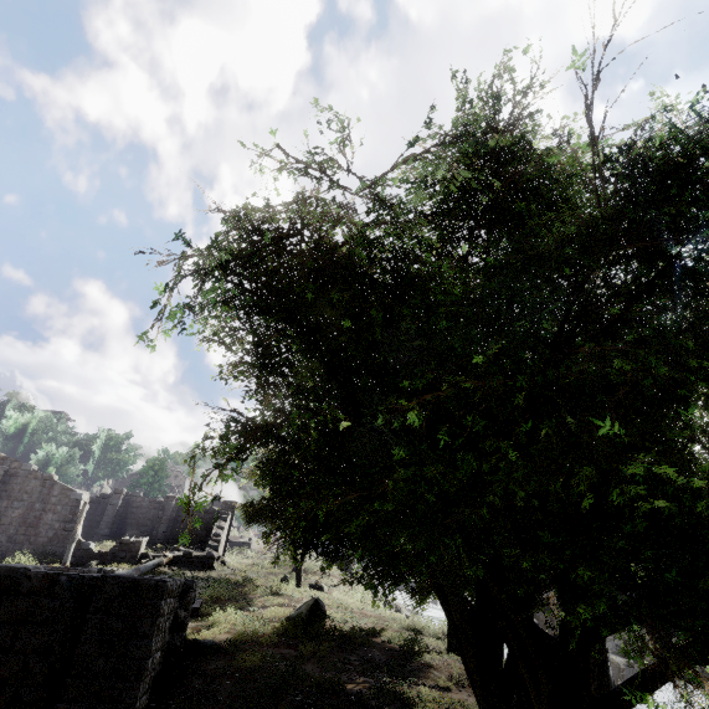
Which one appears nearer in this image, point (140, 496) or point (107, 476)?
point (140, 496)

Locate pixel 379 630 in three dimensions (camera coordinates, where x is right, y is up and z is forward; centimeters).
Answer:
(99, -1106, 1575)

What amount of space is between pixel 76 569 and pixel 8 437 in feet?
199

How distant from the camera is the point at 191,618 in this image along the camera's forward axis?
1573 cm

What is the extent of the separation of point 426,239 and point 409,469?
6.17 ft

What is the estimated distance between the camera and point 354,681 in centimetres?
1039

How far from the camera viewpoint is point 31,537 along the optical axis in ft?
78.7

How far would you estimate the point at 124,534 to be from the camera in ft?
104

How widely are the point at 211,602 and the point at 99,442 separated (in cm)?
5603

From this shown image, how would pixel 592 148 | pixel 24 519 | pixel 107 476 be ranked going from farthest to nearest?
pixel 107 476, pixel 24 519, pixel 592 148

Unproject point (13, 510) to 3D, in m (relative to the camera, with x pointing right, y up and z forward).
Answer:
(-21.37, -9.77, 24.37)

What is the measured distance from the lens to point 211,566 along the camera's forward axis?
25554 millimetres

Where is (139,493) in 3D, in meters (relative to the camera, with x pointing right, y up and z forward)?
(-19.01, -12.28, 34.65)

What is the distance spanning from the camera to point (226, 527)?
107ft

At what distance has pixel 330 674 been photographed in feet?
35.2

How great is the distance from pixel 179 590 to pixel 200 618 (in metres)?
5.54

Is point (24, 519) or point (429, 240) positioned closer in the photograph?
point (429, 240)

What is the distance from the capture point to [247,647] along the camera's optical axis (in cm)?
1274

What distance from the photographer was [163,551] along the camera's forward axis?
26.2 m

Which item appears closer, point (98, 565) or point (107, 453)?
point (98, 565)

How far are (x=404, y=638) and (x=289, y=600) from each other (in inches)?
282

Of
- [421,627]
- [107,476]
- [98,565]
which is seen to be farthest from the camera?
[107,476]

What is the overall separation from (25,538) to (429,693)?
2602 cm
